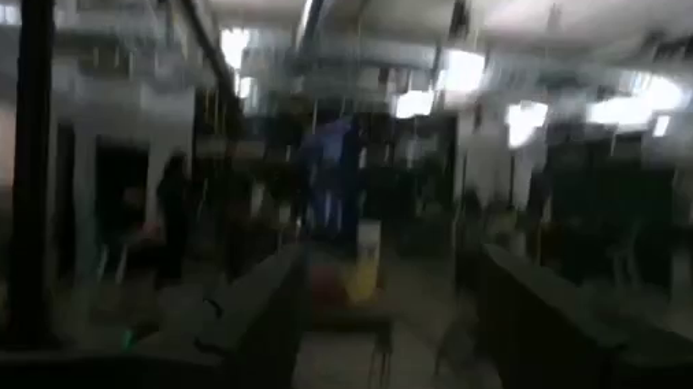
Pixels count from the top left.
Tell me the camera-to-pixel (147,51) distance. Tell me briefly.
Roughly 4.03 m.
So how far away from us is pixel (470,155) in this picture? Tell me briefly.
The depth is 4.40 m.
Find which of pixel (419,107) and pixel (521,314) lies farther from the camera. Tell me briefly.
Pixel (419,107) is further.
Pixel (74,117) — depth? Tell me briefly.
Close to 3.87 m.
